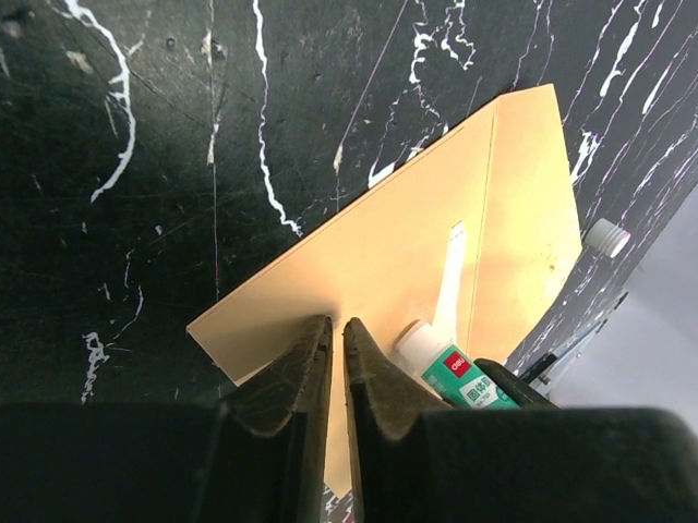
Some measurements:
Between the surface at <581, 335> and the surface at <167, 93>, how far is it? Report lengths in centimetres.
Answer: 69.7
Report the depth value at the surface at <248, 153>. Report lengths in centimetres.
Answer: 9.2
How far does the surface at <544, 71> lie from the point of view of this shot? Report lengths in centimetres.
Answer: 15.2
The surface at <286, 251> and the surface at <581, 335>: which of them is farther from the lens?
Answer: surface at <581, 335>
